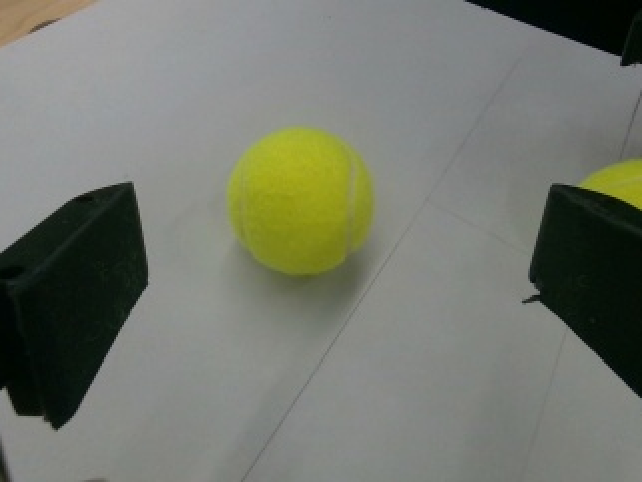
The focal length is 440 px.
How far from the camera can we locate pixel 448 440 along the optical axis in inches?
6.94

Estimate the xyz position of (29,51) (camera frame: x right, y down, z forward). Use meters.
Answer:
(-0.202, -0.132, 0.293)

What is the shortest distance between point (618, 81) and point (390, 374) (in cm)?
31.7

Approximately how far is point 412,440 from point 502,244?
0.122 meters

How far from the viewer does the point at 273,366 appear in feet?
0.605

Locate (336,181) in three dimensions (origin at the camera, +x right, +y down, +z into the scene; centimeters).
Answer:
(0.6, -2.3, 17.2)

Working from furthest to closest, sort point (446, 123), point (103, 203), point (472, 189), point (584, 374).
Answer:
point (446, 123) > point (472, 189) > point (584, 374) > point (103, 203)

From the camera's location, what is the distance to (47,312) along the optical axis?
0.061m

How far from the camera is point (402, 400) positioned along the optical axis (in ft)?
0.602

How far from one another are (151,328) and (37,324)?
0.134 m

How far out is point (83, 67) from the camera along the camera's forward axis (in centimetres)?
28.9

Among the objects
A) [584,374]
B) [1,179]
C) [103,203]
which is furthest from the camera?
[1,179]

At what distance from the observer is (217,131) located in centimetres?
26.8

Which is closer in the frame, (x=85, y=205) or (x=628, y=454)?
(x=85, y=205)

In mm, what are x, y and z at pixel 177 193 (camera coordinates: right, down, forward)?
(-78, -26, 234)

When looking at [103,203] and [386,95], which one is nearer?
[103,203]

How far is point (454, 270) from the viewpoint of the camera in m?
0.228

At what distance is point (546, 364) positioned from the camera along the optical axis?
0.665 feet

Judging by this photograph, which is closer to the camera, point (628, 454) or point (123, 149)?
point (628, 454)

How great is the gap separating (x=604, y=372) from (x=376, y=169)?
15.6 cm

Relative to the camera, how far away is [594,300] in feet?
0.233

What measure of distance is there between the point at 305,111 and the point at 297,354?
170 mm

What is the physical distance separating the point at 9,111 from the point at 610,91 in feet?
1.386
